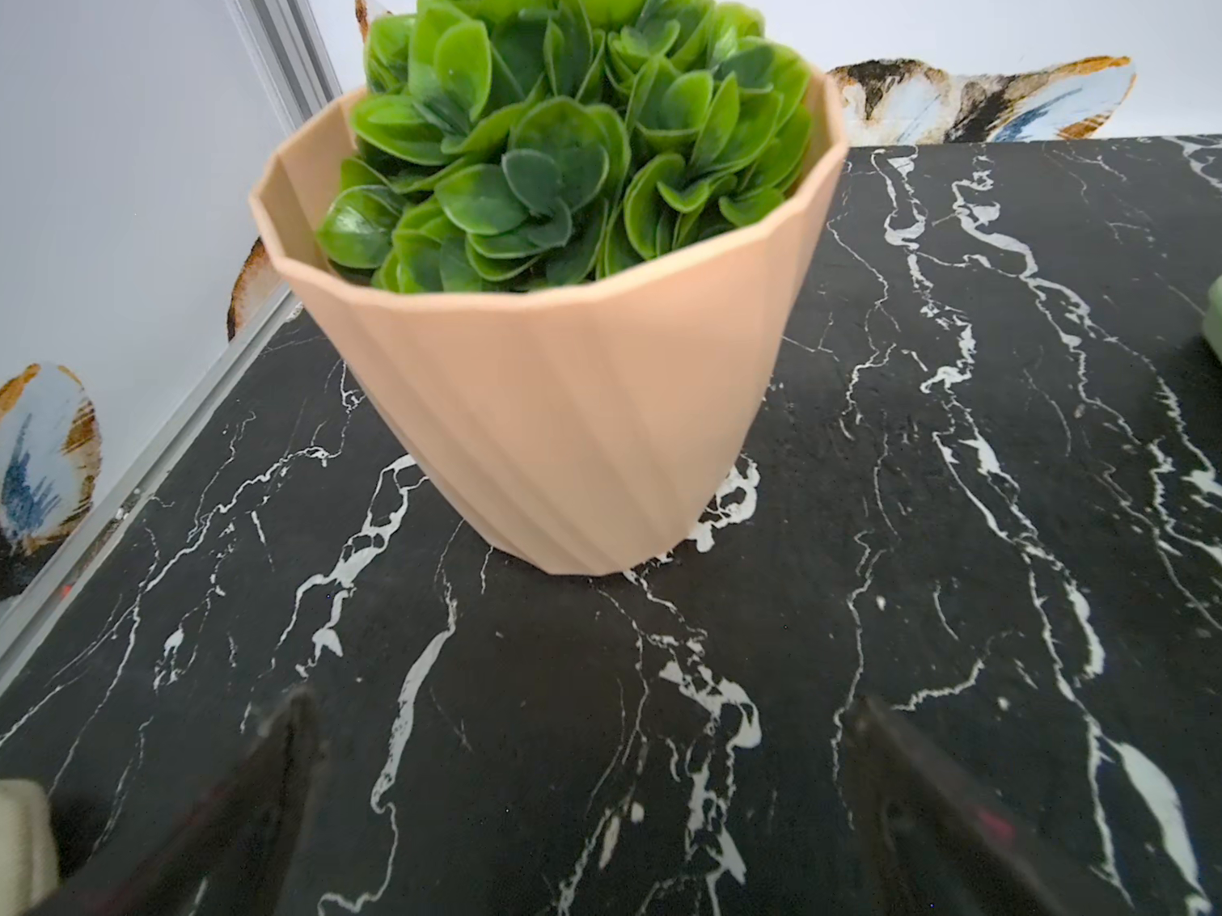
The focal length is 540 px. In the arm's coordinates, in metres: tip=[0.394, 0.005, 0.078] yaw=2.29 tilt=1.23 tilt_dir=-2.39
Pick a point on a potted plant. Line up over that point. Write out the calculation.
Potted plant: at (547, 263)
Spot straight below the gripper: (608, 810)
Offset right in the image ≈ -0.004 m
Offset up in the image ≈ 0.079 m
Image right, in the arm's axes = (cos(yaw), sin(yaw)) = (cos(2.29), sin(2.29)) = (-0.659, 0.752)
Image up, in the arm's axes = (-sin(yaw), cos(yaw)) = (-0.752, -0.659)
Move = offset right × image right + offset up × image up = -0.004 × (-0.659, 0.752) + 0.079 × (-0.752, -0.659) = (-0.057, -0.055) m
Goal = tip + move = (0.394, 0.005) + (-0.057, -0.055) = (0.337, -0.050) m
Length of the move = √((-0.057)² + (-0.055)²) = 0.079 m
Lined up before the move (within 0.02 m)? 0.079 ≥ 0.02, so no
